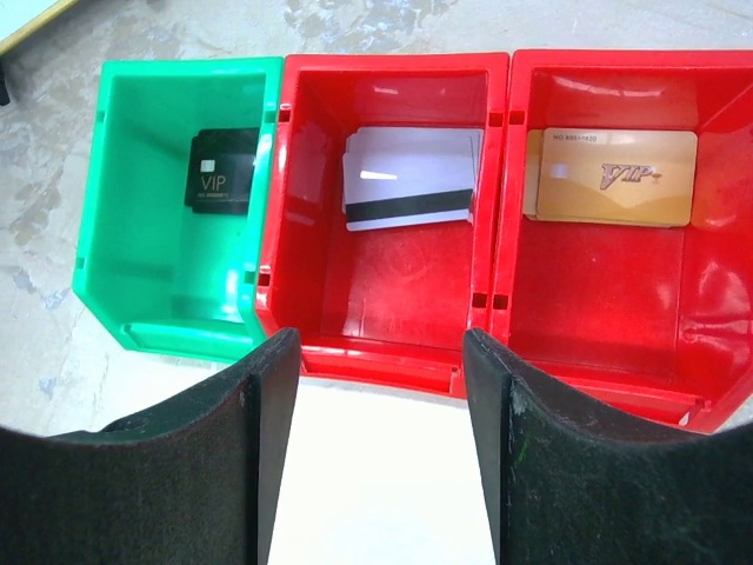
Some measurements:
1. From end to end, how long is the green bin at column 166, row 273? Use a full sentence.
A ruler laid along the green bin at column 166, row 273 would read about 18.2 cm.
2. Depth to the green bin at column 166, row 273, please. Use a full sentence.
Seen from the camera, the green bin at column 166, row 273 lies at a depth of 33.5 cm.
